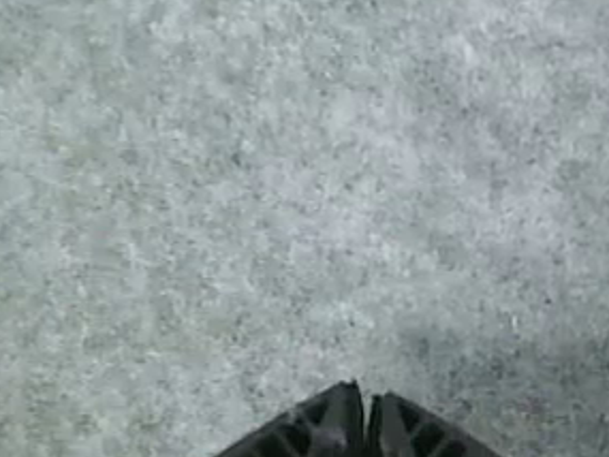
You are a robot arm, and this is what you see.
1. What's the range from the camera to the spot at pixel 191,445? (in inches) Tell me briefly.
Around 6 inches.
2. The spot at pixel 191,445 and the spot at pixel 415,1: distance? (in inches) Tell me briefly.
3 inches or so.
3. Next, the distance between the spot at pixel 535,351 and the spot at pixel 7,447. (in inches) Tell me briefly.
Looks like 3 inches.
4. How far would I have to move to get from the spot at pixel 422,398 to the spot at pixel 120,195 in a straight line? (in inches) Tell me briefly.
Best guess: 2 inches.
